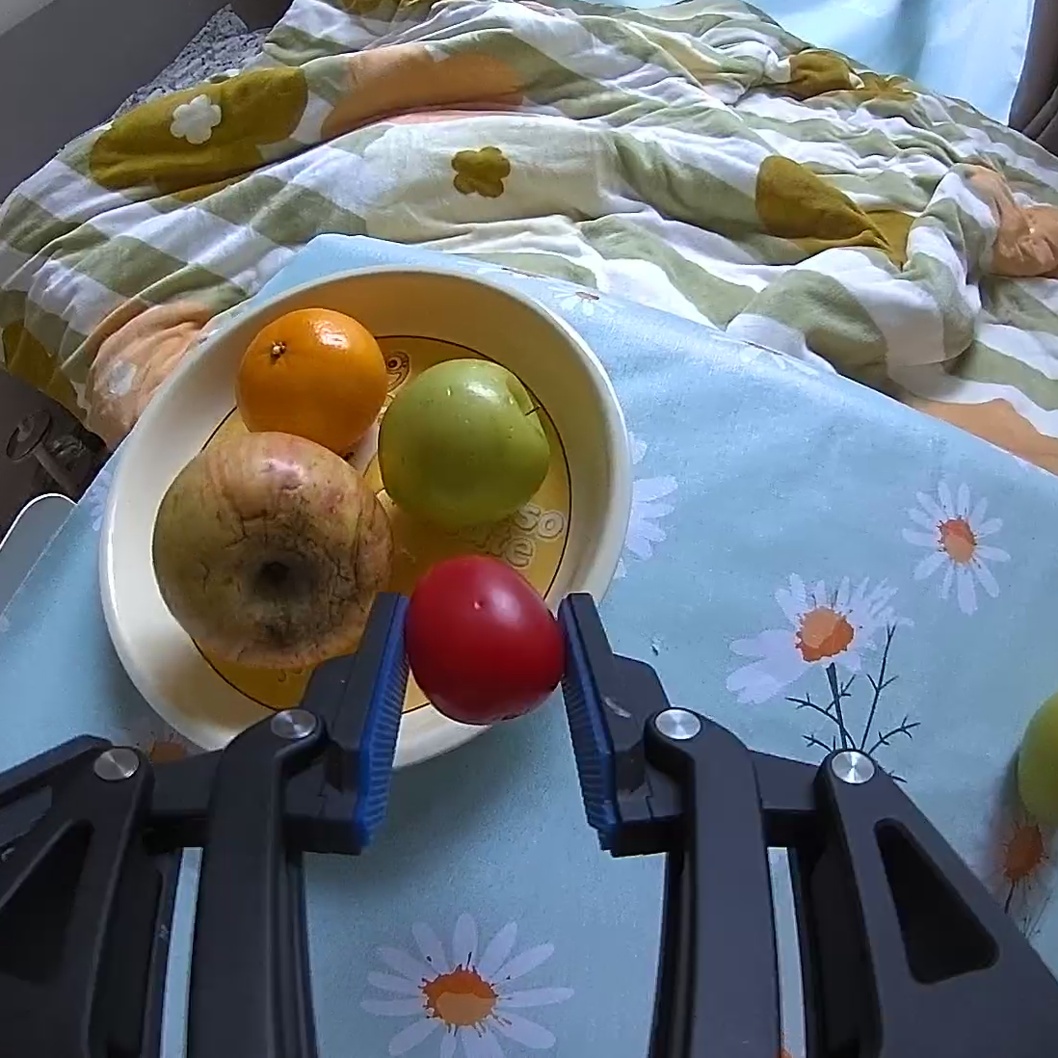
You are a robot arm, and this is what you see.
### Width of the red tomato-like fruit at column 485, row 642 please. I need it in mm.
I'd estimate 29 mm.

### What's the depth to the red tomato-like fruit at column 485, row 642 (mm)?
Somewhere near 103 mm.

